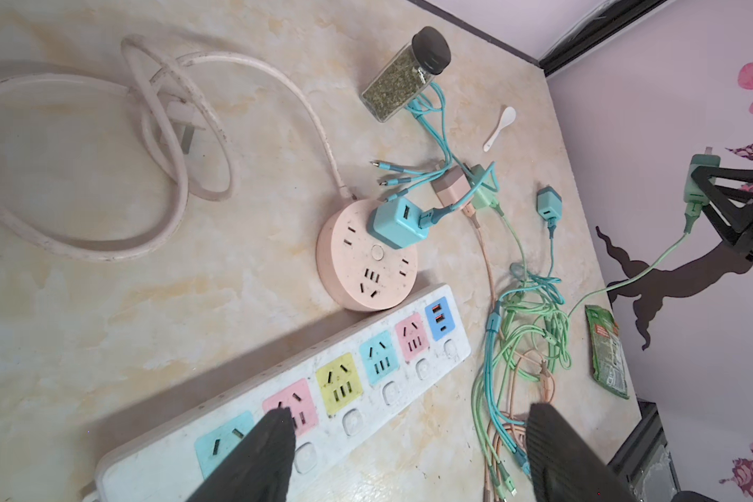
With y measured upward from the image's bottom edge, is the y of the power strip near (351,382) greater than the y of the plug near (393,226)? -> no
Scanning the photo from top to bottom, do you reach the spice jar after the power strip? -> no
